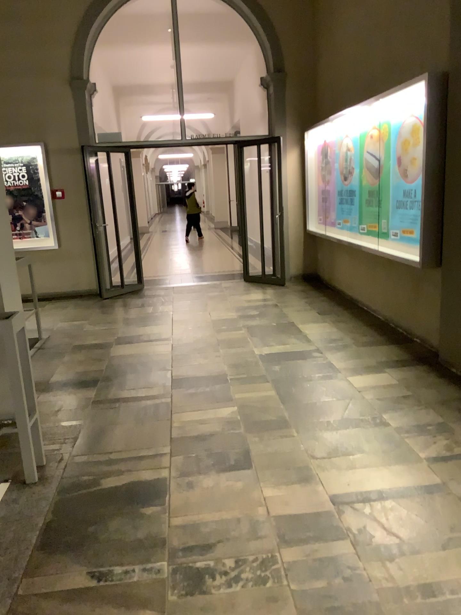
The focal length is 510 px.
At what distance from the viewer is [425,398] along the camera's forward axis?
3.39 m

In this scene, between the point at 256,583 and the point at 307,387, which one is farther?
the point at 307,387

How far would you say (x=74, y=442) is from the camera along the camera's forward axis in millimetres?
3062

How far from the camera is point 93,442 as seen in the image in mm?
3057

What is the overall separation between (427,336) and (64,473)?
2994mm

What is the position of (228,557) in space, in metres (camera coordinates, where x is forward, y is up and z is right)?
(2.05, -1.03, -0.01)

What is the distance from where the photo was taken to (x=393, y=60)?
4582 millimetres

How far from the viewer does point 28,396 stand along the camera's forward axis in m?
2.68

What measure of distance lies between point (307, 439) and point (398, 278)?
2300 millimetres

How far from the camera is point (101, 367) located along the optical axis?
434cm

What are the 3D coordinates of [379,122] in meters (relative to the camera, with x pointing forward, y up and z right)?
(4.90, 1.72, 1.45)

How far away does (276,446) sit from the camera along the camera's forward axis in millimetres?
2893

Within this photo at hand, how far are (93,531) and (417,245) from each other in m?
3.18

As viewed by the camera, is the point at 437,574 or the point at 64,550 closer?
the point at 437,574

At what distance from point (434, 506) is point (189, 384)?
204 centimetres

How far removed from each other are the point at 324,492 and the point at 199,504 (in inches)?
23.6

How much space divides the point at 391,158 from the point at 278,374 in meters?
2.39

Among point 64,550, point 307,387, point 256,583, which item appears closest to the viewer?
point 256,583

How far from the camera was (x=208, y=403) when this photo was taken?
3.53 meters

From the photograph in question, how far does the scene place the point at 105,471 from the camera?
2.74 meters

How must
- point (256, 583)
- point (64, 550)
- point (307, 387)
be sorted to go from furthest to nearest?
point (307, 387) > point (64, 550) > point (256, 583)

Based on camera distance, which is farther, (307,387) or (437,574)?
(307,387)

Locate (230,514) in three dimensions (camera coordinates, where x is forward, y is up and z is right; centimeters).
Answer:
(232, -98, 0)
